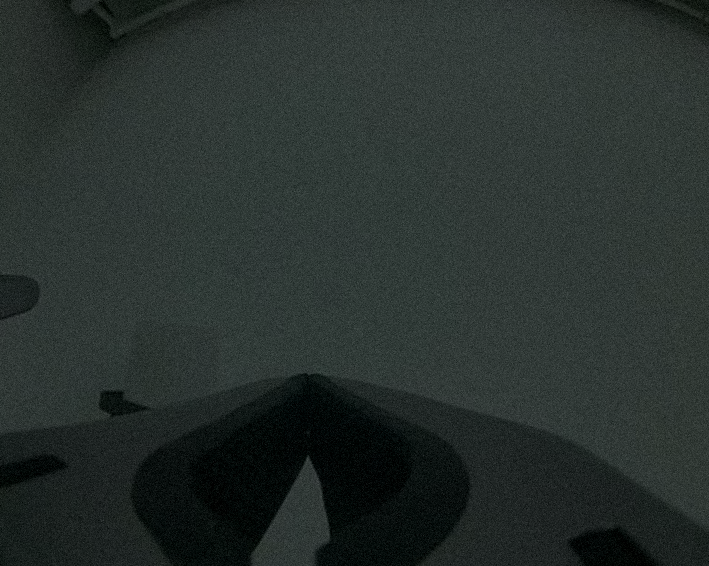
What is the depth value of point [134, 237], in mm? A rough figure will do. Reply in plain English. It's roughly 380 mm from the lens.
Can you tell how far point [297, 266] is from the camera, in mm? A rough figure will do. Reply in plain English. I'd estimate 343 mm.
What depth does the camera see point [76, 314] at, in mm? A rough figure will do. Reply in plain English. It's about 346 mm away.
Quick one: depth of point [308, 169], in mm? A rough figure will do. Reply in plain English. It's about 388 mm away.
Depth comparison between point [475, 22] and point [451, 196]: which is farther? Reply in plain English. Farther: point [475, 22]
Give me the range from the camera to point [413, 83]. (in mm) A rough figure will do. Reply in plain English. The depth is 429 mm.
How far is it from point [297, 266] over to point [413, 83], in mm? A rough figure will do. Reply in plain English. ~396 mm
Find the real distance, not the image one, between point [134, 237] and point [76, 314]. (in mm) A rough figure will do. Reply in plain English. Around 179 mm, point to point.
